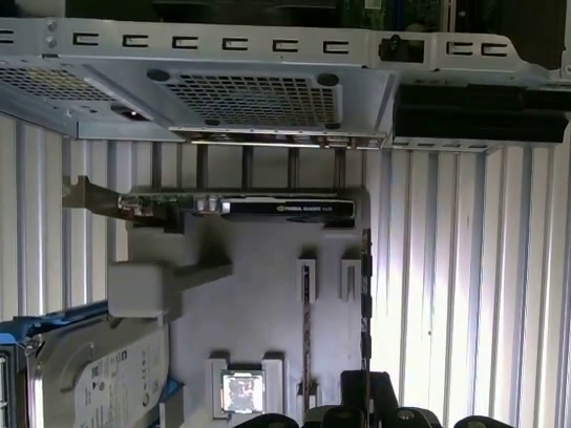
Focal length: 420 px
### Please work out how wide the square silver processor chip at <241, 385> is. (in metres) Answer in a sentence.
A grasp on the square silver processor chip at <241, 385> requires a jaw opening of about 0.035 metres.

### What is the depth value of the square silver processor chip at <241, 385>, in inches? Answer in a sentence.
Along the camera's viewing axis, the square silver processor chip at <241, 385> is 13.6 inches out.

